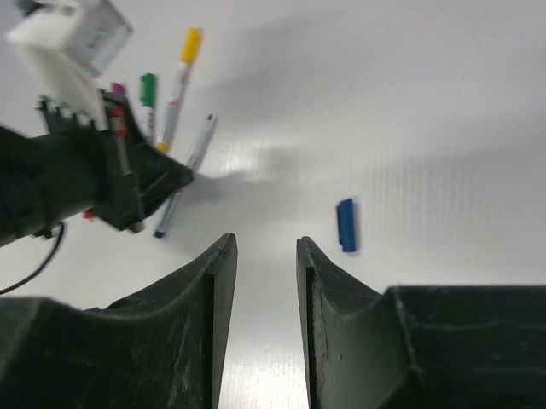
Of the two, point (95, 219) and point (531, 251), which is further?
point (95, 219)

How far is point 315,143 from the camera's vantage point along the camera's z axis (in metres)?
0.295

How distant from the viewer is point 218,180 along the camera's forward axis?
0.326 metres

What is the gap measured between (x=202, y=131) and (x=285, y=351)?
0.223 metres

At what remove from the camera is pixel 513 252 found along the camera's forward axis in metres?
0.226

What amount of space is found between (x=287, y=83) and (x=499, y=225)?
21.3 centimetres

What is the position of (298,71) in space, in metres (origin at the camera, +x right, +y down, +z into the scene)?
(0.018, -0.123, 0.315)

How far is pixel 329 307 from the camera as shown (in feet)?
0.249

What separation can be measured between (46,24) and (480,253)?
11.97 inches

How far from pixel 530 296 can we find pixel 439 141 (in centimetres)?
24.8

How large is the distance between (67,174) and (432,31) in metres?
0.295

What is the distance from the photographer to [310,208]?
286mm

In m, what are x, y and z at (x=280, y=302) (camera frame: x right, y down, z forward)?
(0.001, 0.084, 0.281)

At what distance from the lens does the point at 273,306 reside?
0.282m

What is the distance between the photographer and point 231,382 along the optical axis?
28.3 centimetres

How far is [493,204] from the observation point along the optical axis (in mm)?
235

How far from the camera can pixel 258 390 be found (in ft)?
0.898

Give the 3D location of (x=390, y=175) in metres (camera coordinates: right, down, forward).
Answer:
(0.088, -0.021, 0.266)

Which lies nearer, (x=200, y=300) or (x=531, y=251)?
(x=200, y=300)

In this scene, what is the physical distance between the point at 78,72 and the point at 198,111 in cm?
16.4

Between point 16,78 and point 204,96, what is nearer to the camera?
point 204,96

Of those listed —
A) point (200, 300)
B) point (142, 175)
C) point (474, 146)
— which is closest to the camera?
point (200, 300)

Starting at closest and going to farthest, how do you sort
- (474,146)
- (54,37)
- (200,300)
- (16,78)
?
(200,300) → (54,37) → (474,146) → (16,78)
